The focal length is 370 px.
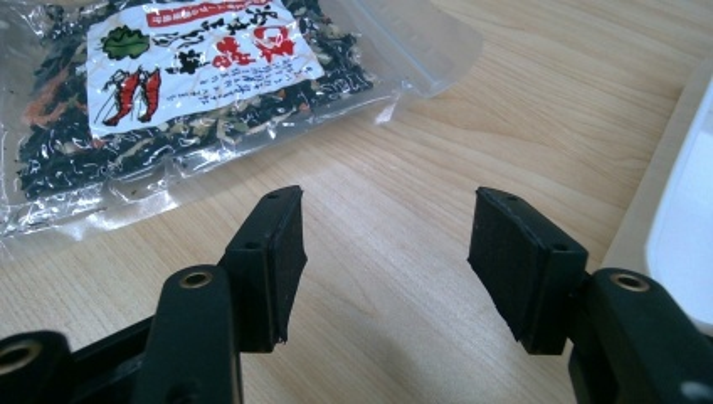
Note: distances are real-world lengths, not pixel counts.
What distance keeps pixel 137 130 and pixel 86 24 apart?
0.102 meters

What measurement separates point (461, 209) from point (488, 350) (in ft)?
0.209

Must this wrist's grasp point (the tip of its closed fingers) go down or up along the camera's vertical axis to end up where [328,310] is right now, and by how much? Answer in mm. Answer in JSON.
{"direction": "down", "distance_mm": 37}

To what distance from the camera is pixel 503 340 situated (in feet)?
0.466

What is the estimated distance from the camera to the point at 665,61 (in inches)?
9.64

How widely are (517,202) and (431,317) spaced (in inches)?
2.84

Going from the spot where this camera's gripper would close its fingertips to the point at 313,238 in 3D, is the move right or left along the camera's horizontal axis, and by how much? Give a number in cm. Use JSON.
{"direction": "left", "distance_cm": 2.8}

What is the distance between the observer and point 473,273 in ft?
0.515

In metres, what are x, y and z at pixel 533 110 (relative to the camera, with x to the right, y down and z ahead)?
(0.104, -0.054, 0.213)

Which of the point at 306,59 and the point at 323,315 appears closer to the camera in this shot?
the point at 323,315

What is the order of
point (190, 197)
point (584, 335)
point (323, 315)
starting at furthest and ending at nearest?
point (190, 197), point (323, 315), point (584, 335)

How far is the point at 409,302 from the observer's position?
0.149 meters

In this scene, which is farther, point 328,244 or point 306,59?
point 306,59

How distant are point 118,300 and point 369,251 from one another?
103 millimetres

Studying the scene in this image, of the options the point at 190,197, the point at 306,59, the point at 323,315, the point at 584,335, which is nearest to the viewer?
the point at 584,335

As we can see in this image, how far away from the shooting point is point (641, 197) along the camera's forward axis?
0.178 metres

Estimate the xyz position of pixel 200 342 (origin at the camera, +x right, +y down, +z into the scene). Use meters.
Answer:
(-0.023, 0.021, 0.054)

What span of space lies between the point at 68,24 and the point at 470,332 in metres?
0.280

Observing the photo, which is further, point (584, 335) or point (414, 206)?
point (414, 206)

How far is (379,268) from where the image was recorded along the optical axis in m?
0.157

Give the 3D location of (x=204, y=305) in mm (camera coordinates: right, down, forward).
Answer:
(-25, 17, 61)

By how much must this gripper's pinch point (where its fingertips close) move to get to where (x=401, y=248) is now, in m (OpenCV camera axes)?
(0.011, 0.014, 0.050)

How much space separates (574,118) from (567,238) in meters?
0.168

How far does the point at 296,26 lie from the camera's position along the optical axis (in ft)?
0.718

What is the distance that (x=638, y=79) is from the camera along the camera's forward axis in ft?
0.763

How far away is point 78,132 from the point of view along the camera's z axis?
173 mm

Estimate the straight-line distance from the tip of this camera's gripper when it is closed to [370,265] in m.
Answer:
0.049
